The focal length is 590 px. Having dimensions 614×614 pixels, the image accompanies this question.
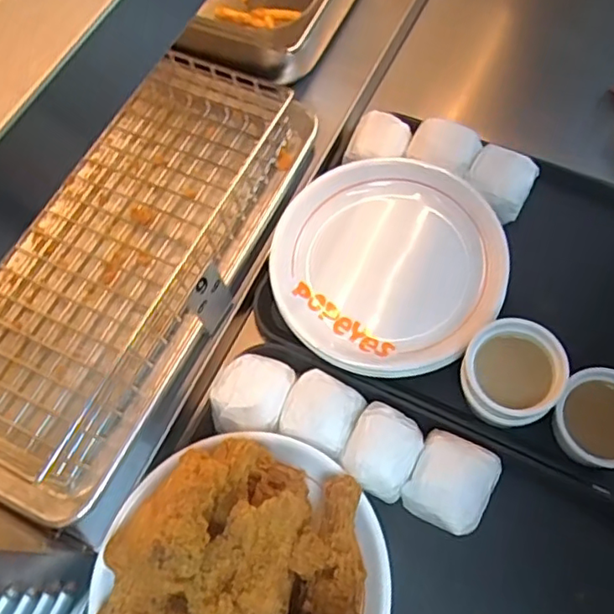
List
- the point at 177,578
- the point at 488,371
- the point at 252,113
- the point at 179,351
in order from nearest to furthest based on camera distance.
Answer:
the point at 177,578
the point at 488,371
the point at 179,351
the point at 252,113

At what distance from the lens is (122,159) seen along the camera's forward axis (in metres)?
0.638

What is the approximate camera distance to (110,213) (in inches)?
24.02

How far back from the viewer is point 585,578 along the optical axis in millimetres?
464

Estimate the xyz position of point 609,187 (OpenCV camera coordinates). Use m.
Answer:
(0.316, -0.125, 0.586)

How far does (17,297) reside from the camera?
590 mm

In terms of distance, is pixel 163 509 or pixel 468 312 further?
pixel 468 312

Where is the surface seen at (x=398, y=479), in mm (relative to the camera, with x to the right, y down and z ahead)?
(75, 138, 477)

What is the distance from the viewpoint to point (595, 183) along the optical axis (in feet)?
1.931

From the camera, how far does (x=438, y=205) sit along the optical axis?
1.901ft

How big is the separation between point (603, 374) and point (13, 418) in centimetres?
51.4

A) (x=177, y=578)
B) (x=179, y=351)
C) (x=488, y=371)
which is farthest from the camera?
(x=179, y=351)

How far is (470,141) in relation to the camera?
23.17 inches

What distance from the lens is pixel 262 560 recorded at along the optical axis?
0.389m

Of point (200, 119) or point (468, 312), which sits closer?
point (468, 312)

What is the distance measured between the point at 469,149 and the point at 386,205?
10.7 cm

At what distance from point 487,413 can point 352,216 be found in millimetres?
235

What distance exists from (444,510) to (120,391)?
292 mm

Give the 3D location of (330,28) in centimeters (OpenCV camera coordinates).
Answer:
(2.7, -31.3, 64.1)

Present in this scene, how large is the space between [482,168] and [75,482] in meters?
0.469

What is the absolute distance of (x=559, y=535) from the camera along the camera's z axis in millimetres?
477
